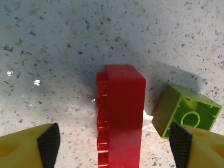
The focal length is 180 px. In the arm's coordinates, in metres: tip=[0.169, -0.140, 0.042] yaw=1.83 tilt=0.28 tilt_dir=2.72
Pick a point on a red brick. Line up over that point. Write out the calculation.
Red brick: at (119, 118)
Spot straight below the gripper: (114, 131)
Error right in the image: about 0.003 m
Error up in the image: about 0.007 m
Image right, in the arm's axes = (cos(yaw), sin(yaw)) = (cos(1.83), sin(1.83)) = (-0.256, 0.967)
Image up, in the arm's axes = (-sin(yaw), cos(yaw)) = (-0.967, -0.256)
Move = error right * image right + error up * image up = 0.003 * (-0.256, 0.967) + 0.007 * (-0.967, -0.256) = (-0.008, 0.001) m
New position = tip + move = (0.169, -0.140) + (-0.008, 0.001) = (0.161, -0.139) m
Distance to move = sqrt((-0.008)^2 + 0.001^2) = 0.008 m
Lined up to begin with (within 0.02 m)? 0.008 < 0.02, so yes
